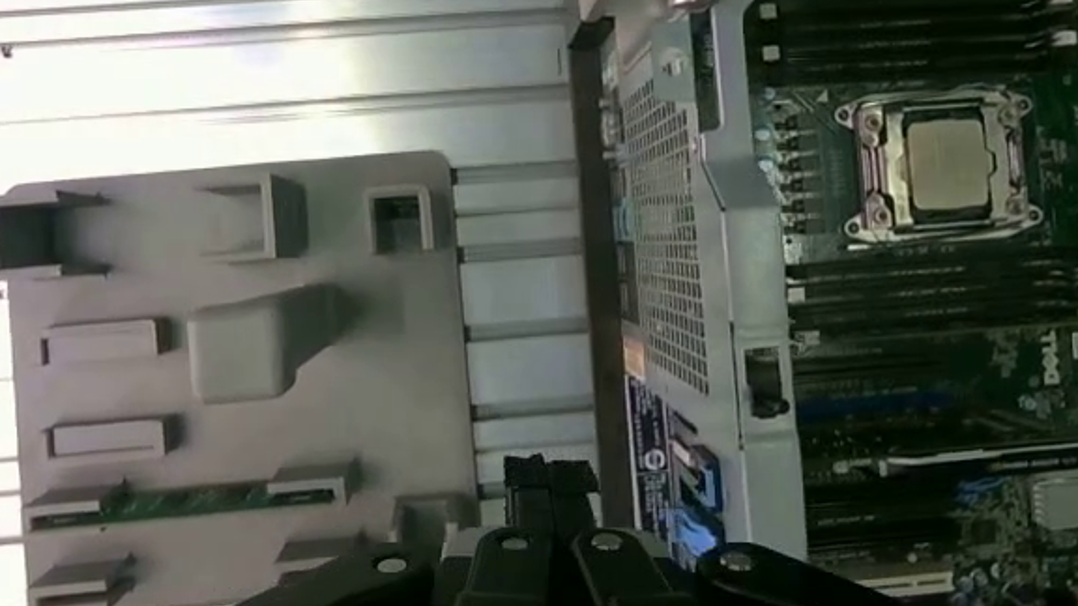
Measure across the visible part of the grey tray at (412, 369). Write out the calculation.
True size ≈ 21.7 cm
Edges: (15, 403), (465, 364)
Size in pixels = √((465 − 15)² + (403 − 364)²) = 452 px
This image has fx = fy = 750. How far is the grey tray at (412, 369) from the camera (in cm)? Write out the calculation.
Distance from the camera = focal length × true size / size in pixels = 750 × 21.7 / 452 = 36.0 cm
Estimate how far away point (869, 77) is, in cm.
36.6
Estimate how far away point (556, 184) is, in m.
0.378
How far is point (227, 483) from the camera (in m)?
0.357
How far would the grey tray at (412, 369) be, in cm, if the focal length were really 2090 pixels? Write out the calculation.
Distance from the camera = focal length × true size / size in pixels = 2090 × 21.7 / 452 = 100.3 cm
